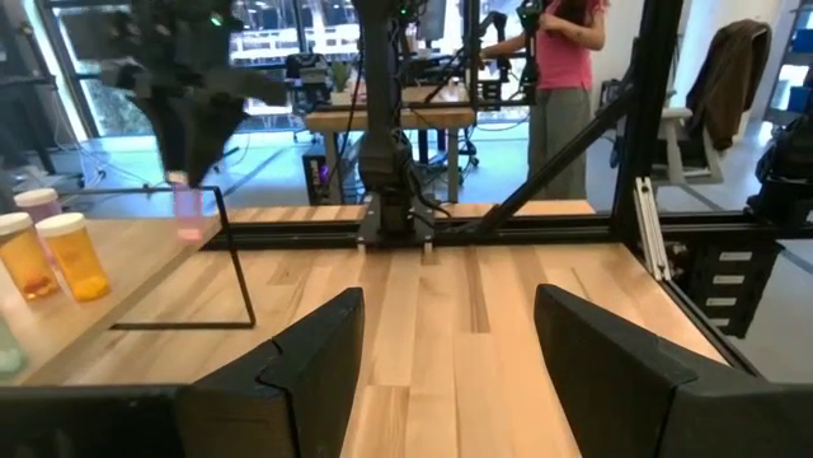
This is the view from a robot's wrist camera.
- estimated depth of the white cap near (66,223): 281 millimeters
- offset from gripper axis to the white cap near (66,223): left by 248 millimeters and down by 34 millimeters
